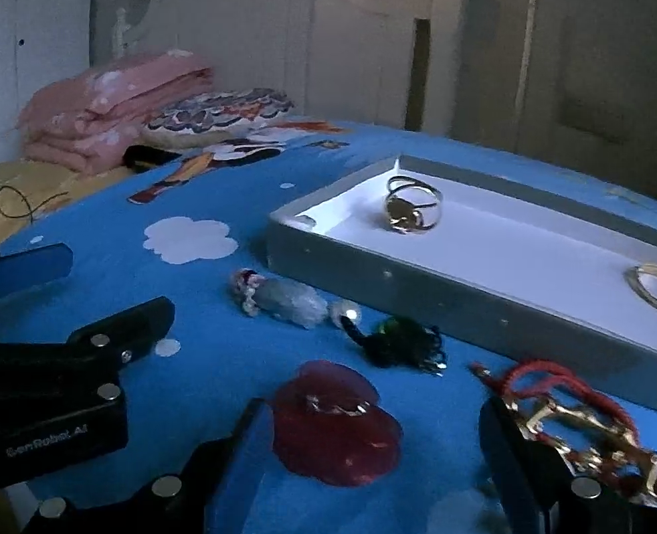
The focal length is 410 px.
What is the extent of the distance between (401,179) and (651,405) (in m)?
0.261

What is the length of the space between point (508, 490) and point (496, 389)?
8.5 cm

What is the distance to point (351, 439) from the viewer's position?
11.9 cm

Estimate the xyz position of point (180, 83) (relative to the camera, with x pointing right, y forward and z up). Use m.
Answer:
(-0.488, 1.187, 0.598)

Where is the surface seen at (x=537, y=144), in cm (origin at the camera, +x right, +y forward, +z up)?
(49.9, 88.5, 31.2)

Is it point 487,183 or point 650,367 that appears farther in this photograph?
point 487,183

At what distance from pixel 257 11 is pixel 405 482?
1.344m

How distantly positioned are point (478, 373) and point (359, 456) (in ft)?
0.251

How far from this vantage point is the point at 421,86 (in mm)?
970

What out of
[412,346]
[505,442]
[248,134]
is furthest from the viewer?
[248,134]

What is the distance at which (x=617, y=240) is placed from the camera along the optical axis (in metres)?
0.263

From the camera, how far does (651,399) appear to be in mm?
138

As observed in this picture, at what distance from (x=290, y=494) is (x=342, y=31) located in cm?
115.0

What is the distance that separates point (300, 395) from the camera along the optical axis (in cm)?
13.4

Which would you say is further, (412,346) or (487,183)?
(487,183)

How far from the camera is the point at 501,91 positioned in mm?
881

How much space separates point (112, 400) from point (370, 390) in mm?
86

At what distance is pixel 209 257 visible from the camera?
25.6 cm

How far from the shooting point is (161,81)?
112.7cm

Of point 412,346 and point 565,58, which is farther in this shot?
point 565,58

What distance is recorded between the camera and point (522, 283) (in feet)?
0.751

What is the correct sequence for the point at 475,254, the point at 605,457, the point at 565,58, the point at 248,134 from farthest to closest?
the point at 565,58, the point at 248,134, the point at 475,254, the point at 605,457

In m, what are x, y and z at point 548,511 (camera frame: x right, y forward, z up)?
(0.041, 0.060, -0.046)
